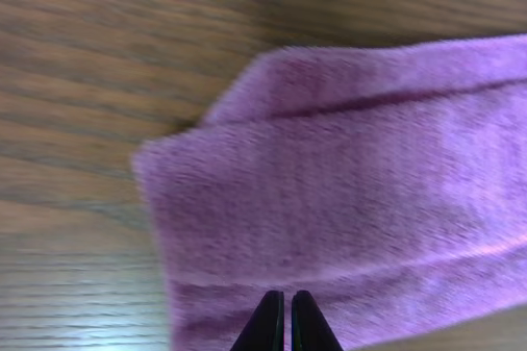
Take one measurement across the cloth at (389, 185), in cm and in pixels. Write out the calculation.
Real size ≈ 12.7 cm
Endpoints: (367, 49), (414, 333)
Size in pixels = √((414 - 367)² + (333 - 49)²) = 288 px
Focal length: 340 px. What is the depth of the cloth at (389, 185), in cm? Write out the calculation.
Depth = focal length · real size / size in pixels = 340 · 12.7 / 288 = 15.0 cm
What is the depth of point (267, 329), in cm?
6.9
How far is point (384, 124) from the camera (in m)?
0.147
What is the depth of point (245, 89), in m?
0.139
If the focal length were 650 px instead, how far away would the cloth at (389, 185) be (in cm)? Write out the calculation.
Depth = focal length · real size / size in pixels = 650 · 12.7 / 288 = 28.7 cm
